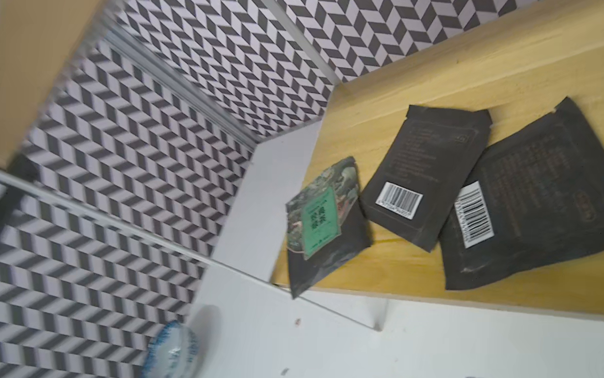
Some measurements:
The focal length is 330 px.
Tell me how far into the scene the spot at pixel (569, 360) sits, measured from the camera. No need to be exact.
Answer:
Maybe 0.22 m.
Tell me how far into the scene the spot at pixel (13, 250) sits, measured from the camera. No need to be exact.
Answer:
Maybe 0.59 m.
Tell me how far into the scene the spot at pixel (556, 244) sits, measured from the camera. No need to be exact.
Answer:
Maybe 0.13 m.
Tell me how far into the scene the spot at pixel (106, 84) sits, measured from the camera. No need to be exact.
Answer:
Maybe 0.69 m.
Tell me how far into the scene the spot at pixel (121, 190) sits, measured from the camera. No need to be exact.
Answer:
Maybe 0.69 m.
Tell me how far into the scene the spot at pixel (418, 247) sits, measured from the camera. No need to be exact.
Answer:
Maybe 0.18 m.
